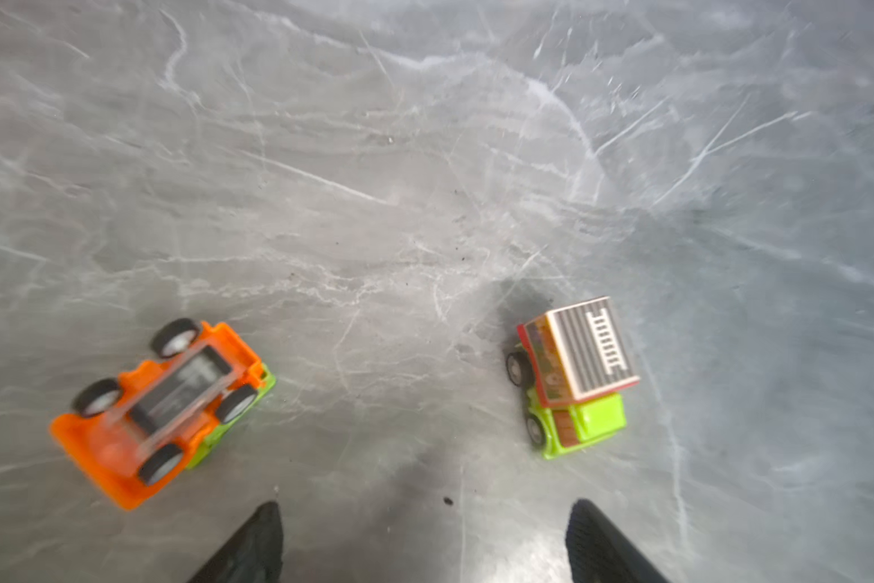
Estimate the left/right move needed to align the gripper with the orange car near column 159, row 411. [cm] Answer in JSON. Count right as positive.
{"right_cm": -7.3}

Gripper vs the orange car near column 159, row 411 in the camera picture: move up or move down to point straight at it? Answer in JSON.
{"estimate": "up"}

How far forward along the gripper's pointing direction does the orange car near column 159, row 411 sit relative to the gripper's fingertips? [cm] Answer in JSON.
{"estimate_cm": 2.1}

